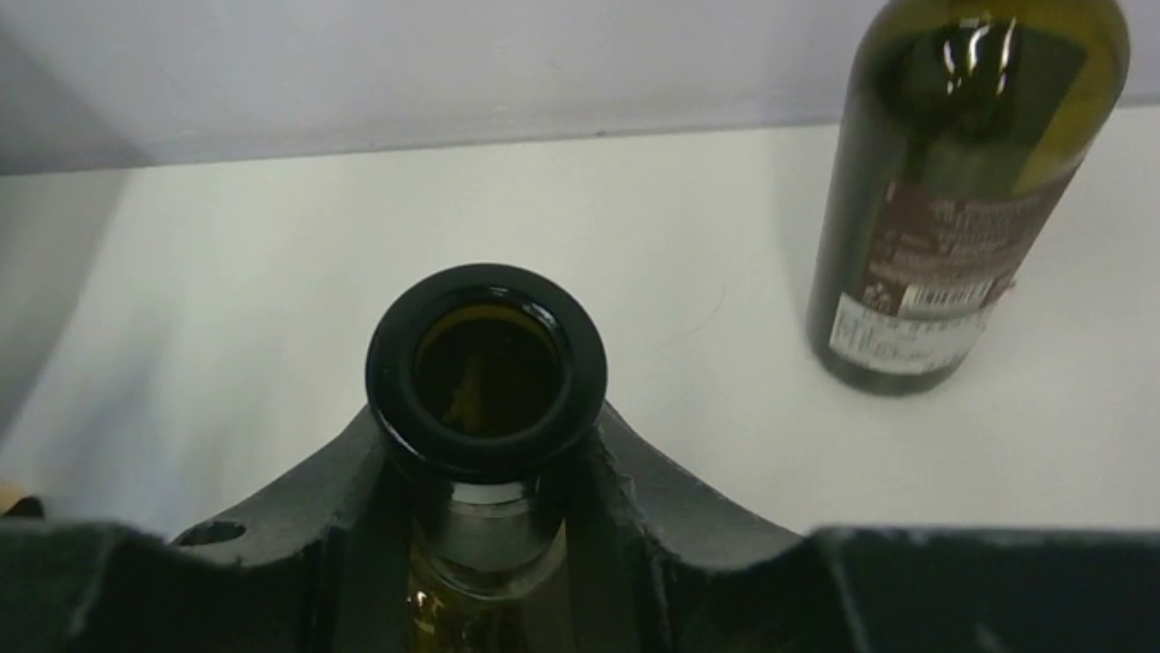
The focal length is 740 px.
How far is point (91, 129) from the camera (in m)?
0.600
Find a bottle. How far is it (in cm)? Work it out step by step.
Pixel: (989, 72)
Endpoints: (853, 66), (1064, 186)
Size in pixels = √((1064 − 853)² + (186 − 66)²) = 243 px
Physical size ≈ 7.5 cm
Depth = focal length × physical size / size in pixels = 740 × 7.5 / 243 = 22.8 cm
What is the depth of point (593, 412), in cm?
9.3
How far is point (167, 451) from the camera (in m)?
0.453
